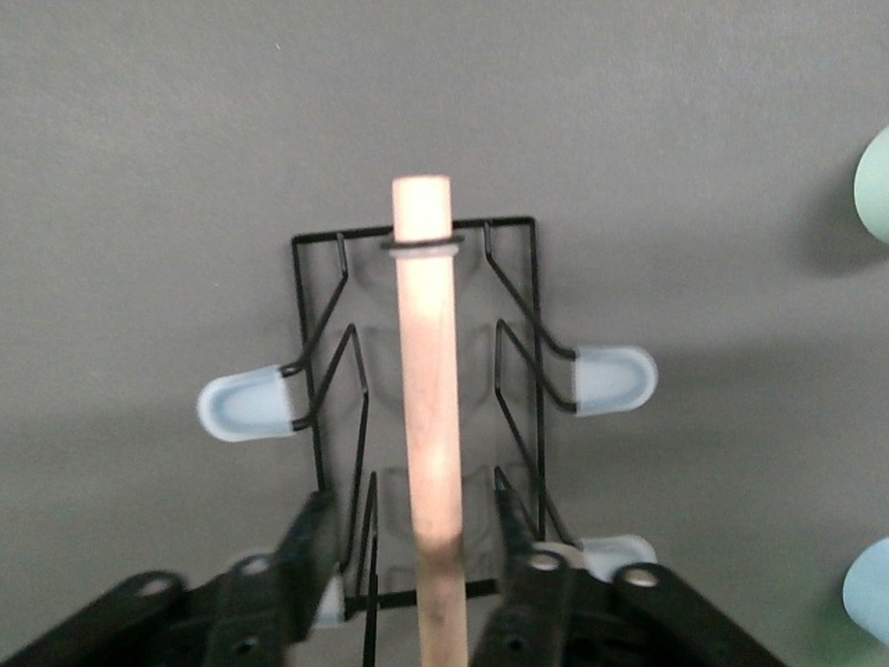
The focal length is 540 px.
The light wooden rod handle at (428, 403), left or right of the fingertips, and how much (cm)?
Right by 0.5 cm
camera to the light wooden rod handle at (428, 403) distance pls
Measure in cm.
13.6 cm
